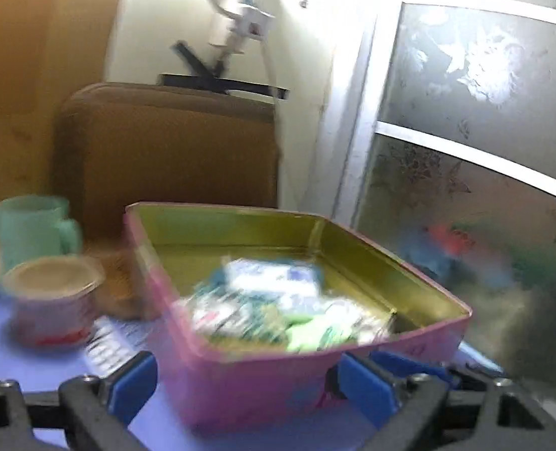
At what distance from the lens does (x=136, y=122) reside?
0.442 m

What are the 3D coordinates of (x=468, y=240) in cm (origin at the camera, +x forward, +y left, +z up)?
(55.8, -31.4, -1.6)

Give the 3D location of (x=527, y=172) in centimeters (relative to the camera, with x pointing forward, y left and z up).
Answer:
(47.5, -38.1, 9.2)

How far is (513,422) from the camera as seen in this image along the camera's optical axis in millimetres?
72

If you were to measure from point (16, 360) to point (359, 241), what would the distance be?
0.444 meters

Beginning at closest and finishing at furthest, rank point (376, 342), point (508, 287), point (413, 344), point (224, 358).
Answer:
point (224, 358) < point (376, 342) < point (413, 344) < point (508, 287)

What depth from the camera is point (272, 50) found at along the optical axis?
1.900 feet

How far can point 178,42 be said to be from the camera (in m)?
0.465

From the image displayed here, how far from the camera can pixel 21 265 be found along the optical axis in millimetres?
285

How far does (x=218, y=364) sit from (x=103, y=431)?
0.145 meters

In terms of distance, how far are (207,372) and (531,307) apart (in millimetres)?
522

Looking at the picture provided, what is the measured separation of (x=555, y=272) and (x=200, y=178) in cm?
55.5

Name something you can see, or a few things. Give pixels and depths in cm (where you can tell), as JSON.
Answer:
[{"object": "green mug", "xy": [36, 232], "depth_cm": 32.0}, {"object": "open pink tin", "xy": [420, 342], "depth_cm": 29.6}, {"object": "foil-lidded cup", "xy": [53, 302], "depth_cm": 25.3}, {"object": "frosted glass door", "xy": [495, 152]}]

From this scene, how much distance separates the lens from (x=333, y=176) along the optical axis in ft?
2.370

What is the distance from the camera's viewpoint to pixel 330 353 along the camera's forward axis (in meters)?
0.238

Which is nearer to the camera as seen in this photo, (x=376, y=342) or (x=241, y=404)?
(x=241, y=404)

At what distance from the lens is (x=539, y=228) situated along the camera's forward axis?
0.469 meters

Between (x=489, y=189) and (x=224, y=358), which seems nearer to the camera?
(x=224, y=358)
